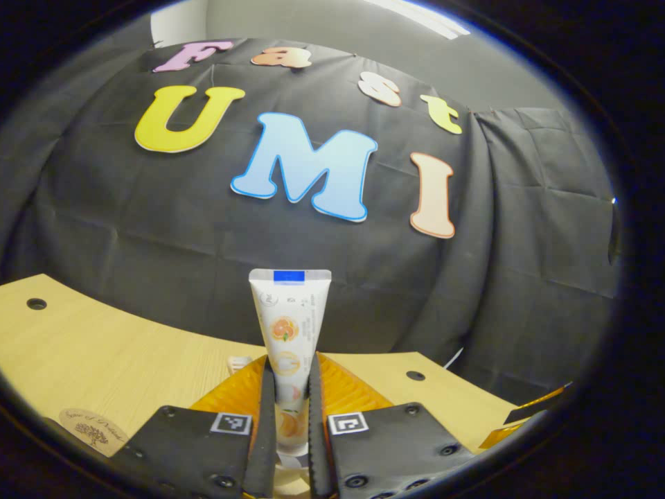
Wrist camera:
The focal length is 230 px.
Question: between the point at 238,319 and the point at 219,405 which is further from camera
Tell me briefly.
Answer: Probably the point at 238,319.

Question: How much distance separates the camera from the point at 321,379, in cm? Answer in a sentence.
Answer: It's roughly 10.2 cm from the lens.

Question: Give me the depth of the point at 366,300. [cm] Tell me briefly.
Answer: Depth: 71.9 cm.

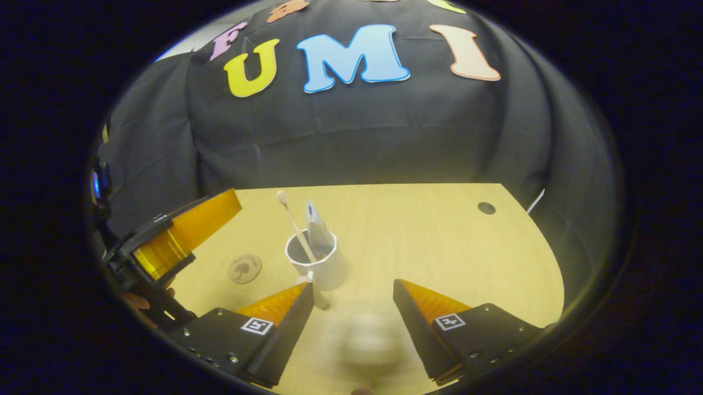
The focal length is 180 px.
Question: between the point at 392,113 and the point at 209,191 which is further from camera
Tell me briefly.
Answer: Probably the point at 209,191.

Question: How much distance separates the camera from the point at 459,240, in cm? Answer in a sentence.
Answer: It's roughly 32.2 cm from the lens.

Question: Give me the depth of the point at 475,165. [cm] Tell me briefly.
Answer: Depth: 48.4 cm.

